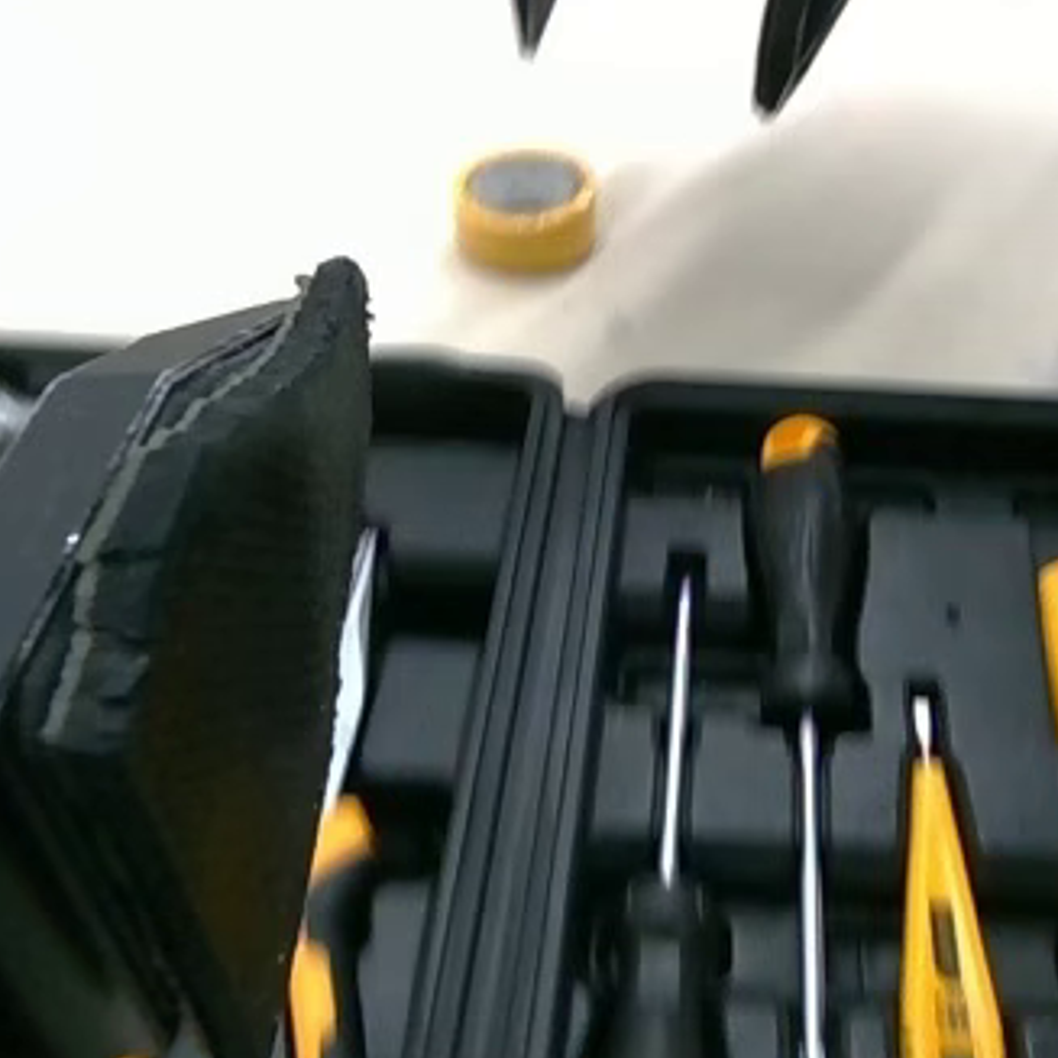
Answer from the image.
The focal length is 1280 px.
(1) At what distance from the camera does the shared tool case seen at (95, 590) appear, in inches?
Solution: Somewhere near 2.3in.
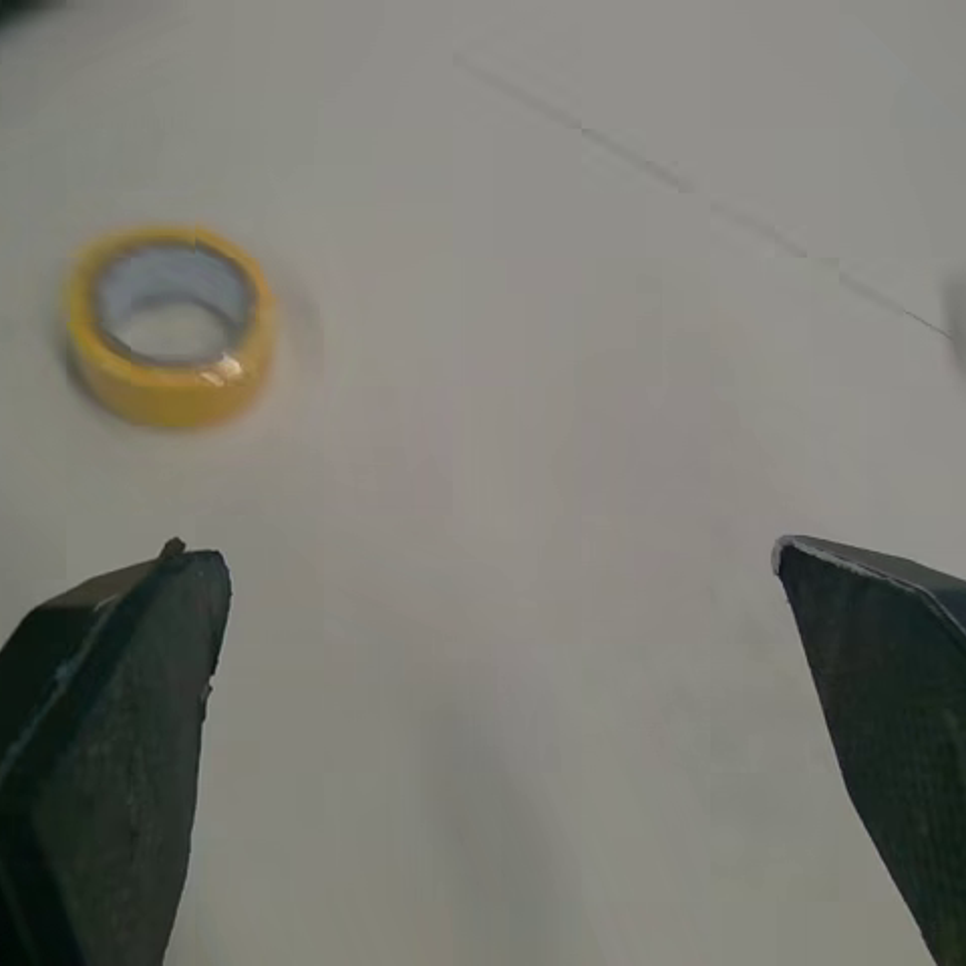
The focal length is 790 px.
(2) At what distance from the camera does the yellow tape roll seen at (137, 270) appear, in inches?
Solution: Somewhere near 7.3in.
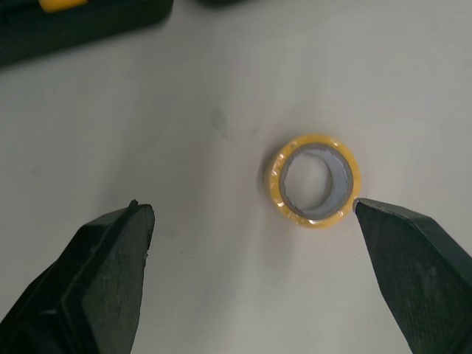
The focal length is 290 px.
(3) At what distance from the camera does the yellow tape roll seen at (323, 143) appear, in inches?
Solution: Somewhere near 5.4in.
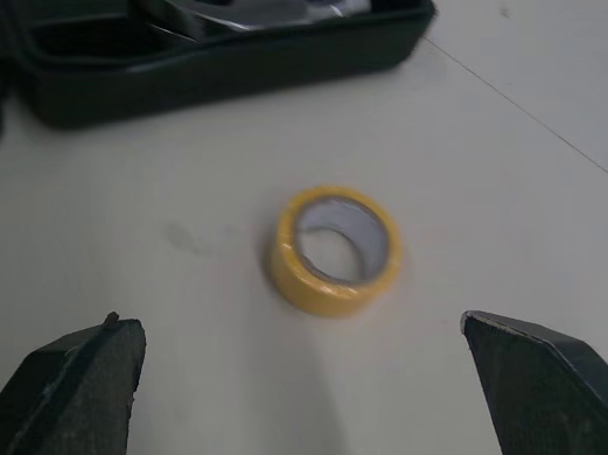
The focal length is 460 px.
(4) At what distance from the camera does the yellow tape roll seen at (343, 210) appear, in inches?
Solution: Somewhere near 6.7in.
